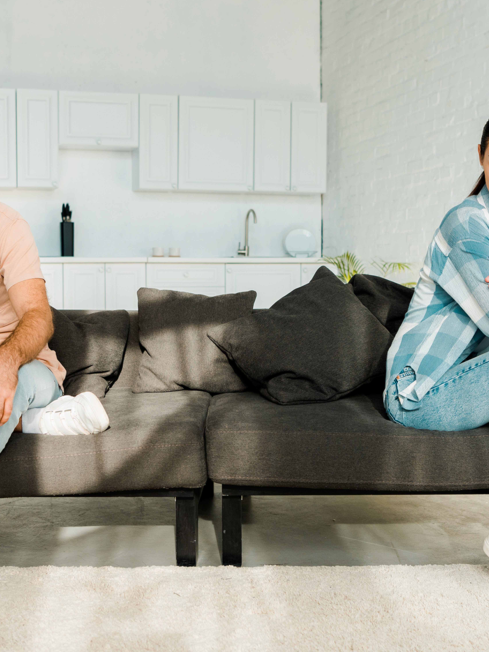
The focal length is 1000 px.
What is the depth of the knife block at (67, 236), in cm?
739.9
